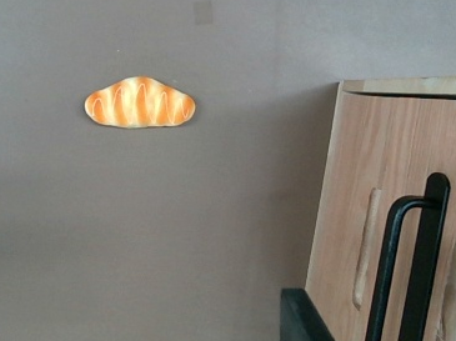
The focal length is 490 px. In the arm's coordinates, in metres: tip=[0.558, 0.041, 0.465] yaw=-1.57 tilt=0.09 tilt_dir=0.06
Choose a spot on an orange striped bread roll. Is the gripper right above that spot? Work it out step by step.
Orange striped bread roll: pixel (138, 101)
Where the gripper would land: (162, 132)
Offset right in the picture: about -0.027 m
Offset up in the picture: about 0.042 m
Picture right, in the arm's axes = (cos(yaw), sin(yaw)) = (cos(-1.57), sin(-1.57)) = (0.001, -1.000)
Picture up, in the arm's axes = (-sin(yaw), cos(yaw)) = (1.000, 0.001)
Move = offset right * picture right + offset up * picture up = -0.027 * (0.001, -1.000) + 0.042 * (1.000, 0.001) = (0.042, 0.027) m
Target = tip + move = (0.558, 0.041) + (0.042, 0.027) = (0.600, 0.068) m
Distance to move = sqrt(0.042^2 + 0.027^2) = 0.050 m
Lined up (within 0.02 m)? 0.050 >= 0.02, so no
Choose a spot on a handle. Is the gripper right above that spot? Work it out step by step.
Handle: pixel (432, 201)
Where the gripper would land: (162, 132)
Offset right in the picture: about 0.210 m
Offset up in the picture: about -0.028 m
Picture right, in the arm's axes = (cos(yaw), sin(yaw)) = (cos(-1.57), sin(-1.57)) = (0.001, -1.000)
Picture up, in the arm's axes = (-sin(yaw), cos(yaw)) = (1.000, 0.001)
Move = offset right * picture right + offset up * picture up = 0.210 * (0.001, -1.000) + (-0.028) * (1.000, 0.001) = (-0.028, -0.210) m
Target = tip + move = (0.558, 0.041) + (-0.028, -0.210) = (0.530, -0.169) m
Distance to move = sqrt((-0.028)^2 + (-0.210)^2) = 0.212 m
Lined up (within 0.02 m)? 0.212 >= 0.02, so no
